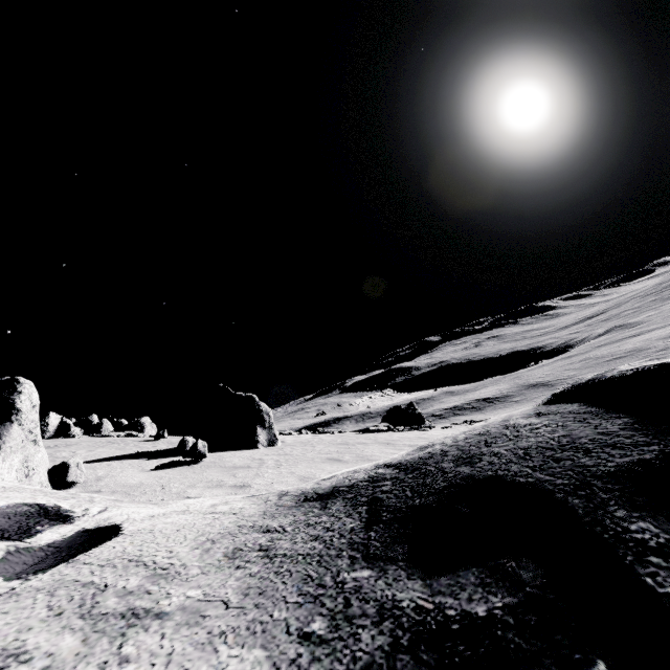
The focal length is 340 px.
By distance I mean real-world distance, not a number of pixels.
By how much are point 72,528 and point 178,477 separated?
5.09 m

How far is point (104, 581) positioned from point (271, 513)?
4.51 ft

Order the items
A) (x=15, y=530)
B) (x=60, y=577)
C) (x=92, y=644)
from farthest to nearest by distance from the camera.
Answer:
1. (x=15, y=530)
2. (x=60, y=577)
3. (x=92, y=644)

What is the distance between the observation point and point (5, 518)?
3.24 meters

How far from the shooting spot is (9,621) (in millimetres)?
1871

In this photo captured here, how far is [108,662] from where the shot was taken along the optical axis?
1.69 meters

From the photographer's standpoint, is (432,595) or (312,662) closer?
(312,662)

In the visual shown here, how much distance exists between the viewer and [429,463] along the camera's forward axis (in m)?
3.29

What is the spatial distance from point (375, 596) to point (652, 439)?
2366 mm

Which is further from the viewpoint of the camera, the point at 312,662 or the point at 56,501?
the point at 56,501

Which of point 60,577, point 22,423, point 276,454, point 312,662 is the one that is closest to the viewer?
point 312,662

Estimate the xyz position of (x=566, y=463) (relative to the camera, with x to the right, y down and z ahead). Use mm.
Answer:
(1790, 990, 2586)

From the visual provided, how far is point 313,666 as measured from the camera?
1.65 m

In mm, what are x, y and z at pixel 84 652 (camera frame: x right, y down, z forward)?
(-1292, 1638, 1727)

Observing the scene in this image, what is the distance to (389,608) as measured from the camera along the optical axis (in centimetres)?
192

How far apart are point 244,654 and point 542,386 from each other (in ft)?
223

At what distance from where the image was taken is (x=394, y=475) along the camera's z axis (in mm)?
3344

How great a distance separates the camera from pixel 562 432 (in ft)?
9.90

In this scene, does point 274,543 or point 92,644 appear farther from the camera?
point 274,543

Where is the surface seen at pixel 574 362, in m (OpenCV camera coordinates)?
(50.97, 5.91, 71.38)

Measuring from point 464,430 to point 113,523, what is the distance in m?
3.76

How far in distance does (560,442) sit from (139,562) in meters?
3.49

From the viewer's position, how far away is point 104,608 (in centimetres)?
202
